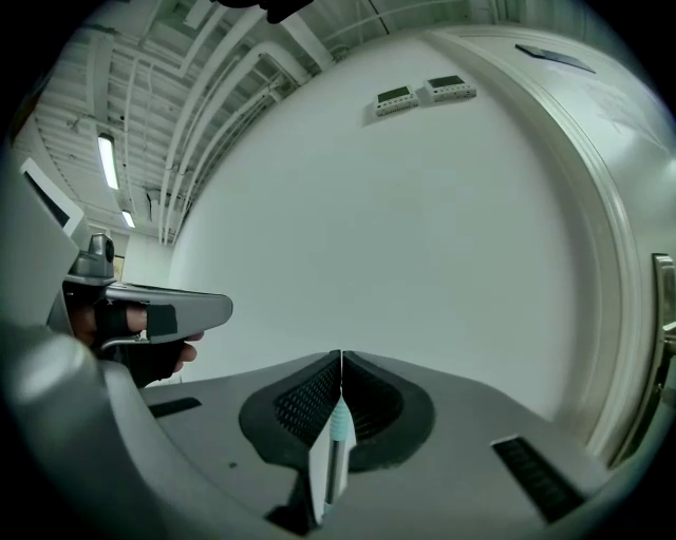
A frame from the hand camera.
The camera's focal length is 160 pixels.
Would you say the point at (416, 299) lies more than 3 in from where the camera is? Write 1 for yes and 0 for no.
=> 1
What is the Euclidean distance between the point at (276, 249) and the point at (316, 325)?
=> They're about 7.0 in apart.
depth of the point at (424, 253)
=> Maybe 6.6 in.
Quick one: depth of the point at (316, 325)?
=> About 8.9 in from the camera.
What distance separates the point at (315, 272) from the camera?
=> About 9.6 in from the camera.
camera to the point at (396, 159) distance pls
=> Depth: 8.1 in.
